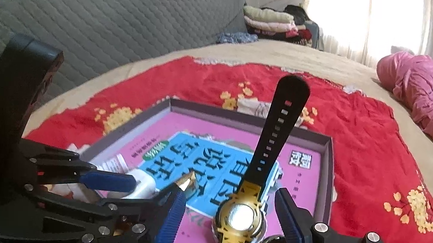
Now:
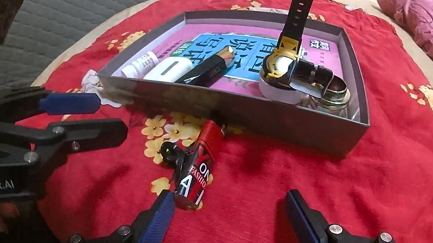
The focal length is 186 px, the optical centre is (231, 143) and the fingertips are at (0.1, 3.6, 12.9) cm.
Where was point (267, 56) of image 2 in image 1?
[223, 204]
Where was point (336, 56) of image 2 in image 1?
[315, 177]
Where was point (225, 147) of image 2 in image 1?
out of view
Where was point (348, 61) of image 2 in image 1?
[325, 187]
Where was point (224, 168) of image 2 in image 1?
out of view
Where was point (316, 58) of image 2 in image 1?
[291, 180]
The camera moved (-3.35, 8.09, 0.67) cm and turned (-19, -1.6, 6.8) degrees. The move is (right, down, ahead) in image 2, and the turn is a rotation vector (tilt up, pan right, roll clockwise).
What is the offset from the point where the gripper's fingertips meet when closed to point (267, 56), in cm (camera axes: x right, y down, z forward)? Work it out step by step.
Same point in image 1: (223, 204)
Lens distortion: too large to triangulate
Depth by eye ≈ 16.0 cm
Right of the camera ≈ 3.4 cm
Down from the camera ≈ -8.2 cm
Offset = (right, down, depth) − fingertips = (3.4, -8.2, 16.0) − (0.1, 3.6, 12.9) = (3.3, -11.8, 3.1) cm
Would the fingertips close on that exact spot? no
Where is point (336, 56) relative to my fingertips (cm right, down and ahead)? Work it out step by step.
Same point in image 1: (315, 177)
Lens distortion: too large to triangulate
Depth by eye ≈ 21.0 cm
Right of the camera ≈ 14.8 cm
Down from the camera ≈ -12.2 cm
Offset = (right, down, depth) − fingertips = (14.8, -12.2, 21.0) − (0.1, 3.6, 12.9) = (14.7, -15.8, 8.1) cm
Would the fingertips close on that exact spot? no
